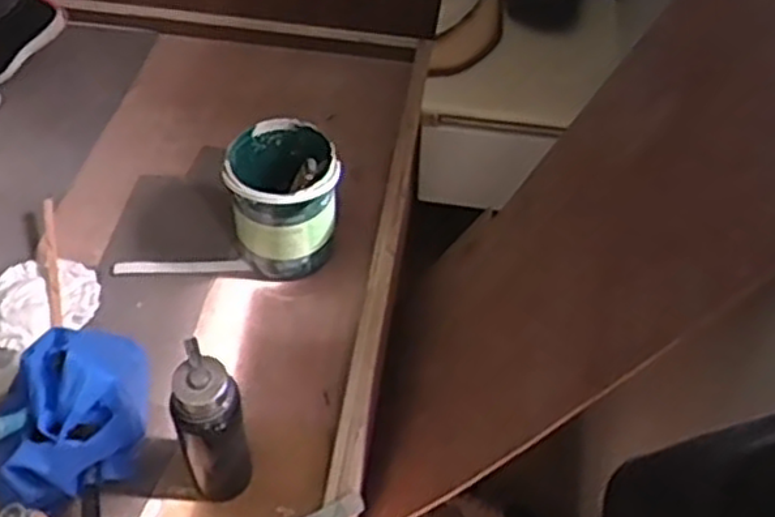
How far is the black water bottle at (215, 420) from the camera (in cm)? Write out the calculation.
Endpoints: (193, 337), (221, 502)
True span ~ 21.3 cm
Span in pixels = sqrt((221 - 193)**2 + (502 - 337)**2) = 167 px
Focal length ~ 810 px
Distance from the camera = focal length * true span / span in pixels = 810 * 21.3 / 167 = 103.3 cm
